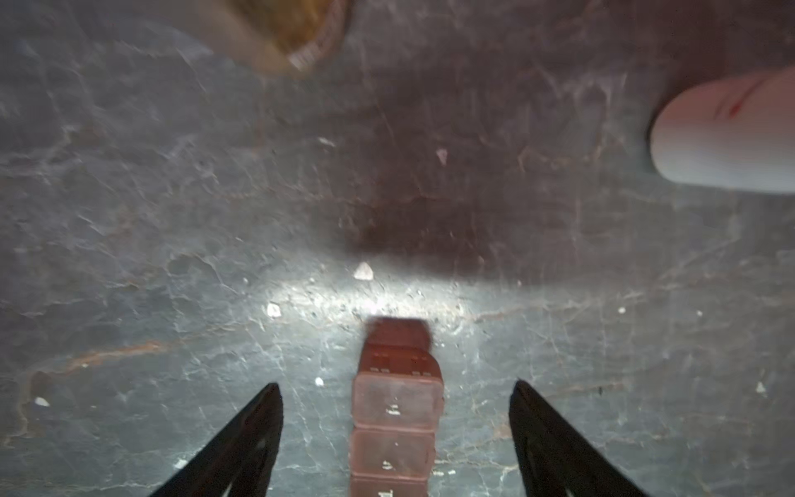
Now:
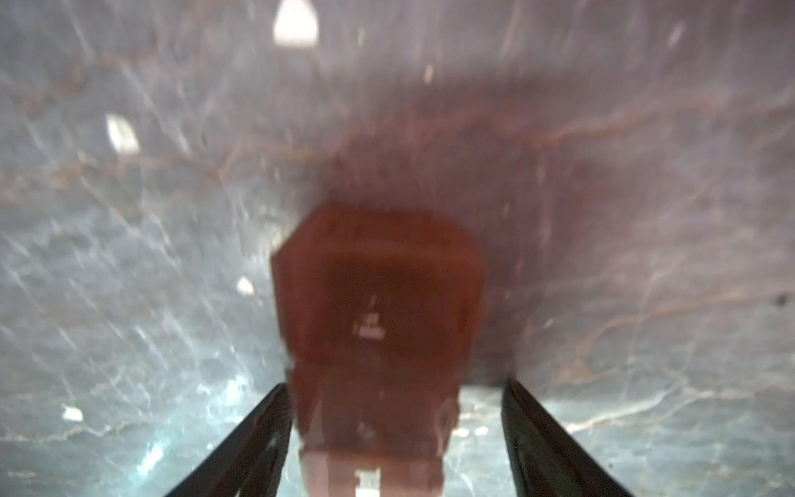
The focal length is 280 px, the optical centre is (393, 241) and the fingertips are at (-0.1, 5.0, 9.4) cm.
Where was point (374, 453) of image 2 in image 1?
[390, 478]
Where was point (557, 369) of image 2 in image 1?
[492, 430]
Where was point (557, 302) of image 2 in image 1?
[487, 391]
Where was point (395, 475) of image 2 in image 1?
[401, 494]
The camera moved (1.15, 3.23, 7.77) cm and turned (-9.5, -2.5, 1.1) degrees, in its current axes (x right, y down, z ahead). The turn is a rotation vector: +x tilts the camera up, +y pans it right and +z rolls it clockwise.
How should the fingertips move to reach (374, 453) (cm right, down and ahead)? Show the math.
Same point in image 1: (390, 478)
Lens distortion: small, but non-square pixels can throw off triangulation
Depth by eye: about 7.2 cm
Right of the camera: about -0.5 cm
Down from the camera: about 5.1 cm
Offset = (right, down, depth) - fingertips = (-0.5, 5.1, 7.2) - (-0.1, 5.0, 9.4) = (-0.4, 0.1, -2.2) cm
Between the fingers? yes
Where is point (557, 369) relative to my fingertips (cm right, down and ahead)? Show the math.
Same point in image 1: (492, 430)
Lens distortion: small
With the camera's turn undone = (492, 430) rotated by (9.5, 2.5, -1.1) degrees = (499, 369)
Disparity in x = 499 - 557 = -58 px
Pixels from centre = 499 - 393 = 106 px
Depth = (focal length * move right - pixels from centre * move ahead) / disparity = (280 * 1.15 - 106 * 7.77) / (-58) = (322 - 823.62) / (-58) = -501.62 / (-58) = 8.6 cm
Right of the camera: about 5.1 cm
Down from the camera: about 3.7 cm
Offset = (right, down, depth) - fingertips = (5.1, 3.7, 8.6) - (-0.1, 5.0, 9.4) = (5.2, -1.3, -0.8) cm
Between the fingers? no
